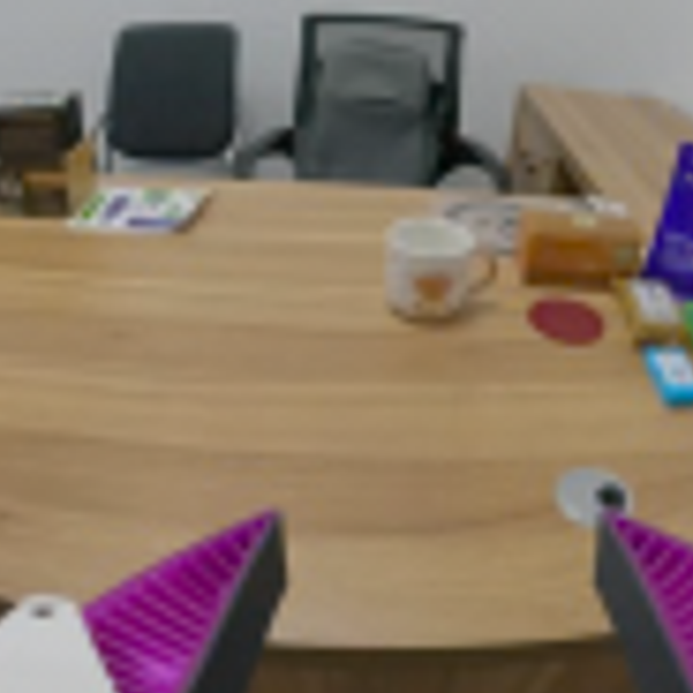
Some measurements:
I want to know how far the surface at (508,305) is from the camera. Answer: Approximately 751 millimeters
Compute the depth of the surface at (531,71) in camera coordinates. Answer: Approximately 1889 millimeters
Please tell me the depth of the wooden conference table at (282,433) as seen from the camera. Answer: Approximately 576 millimeters
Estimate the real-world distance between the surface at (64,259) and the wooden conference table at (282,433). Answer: Approximately 421 millimeters
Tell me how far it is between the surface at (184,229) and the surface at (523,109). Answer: Approximately 1049 millimeters
